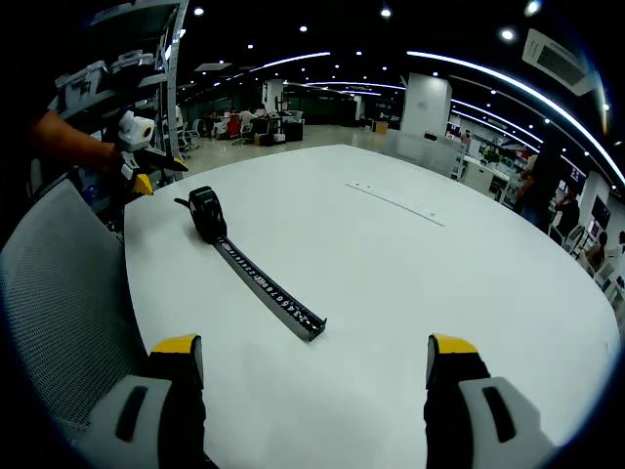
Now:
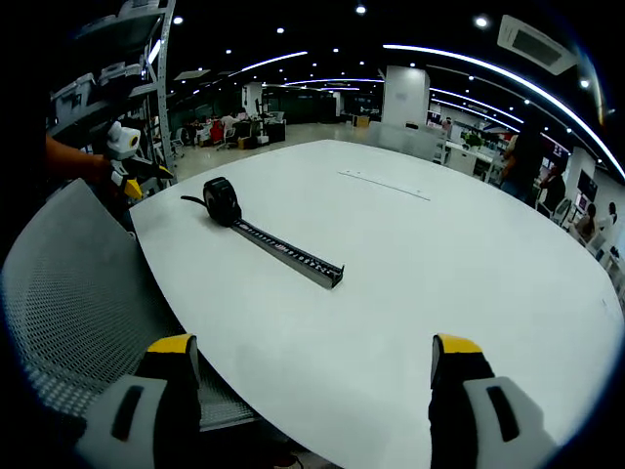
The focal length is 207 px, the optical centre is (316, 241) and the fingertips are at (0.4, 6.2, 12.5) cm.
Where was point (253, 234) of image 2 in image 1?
[234, 258]
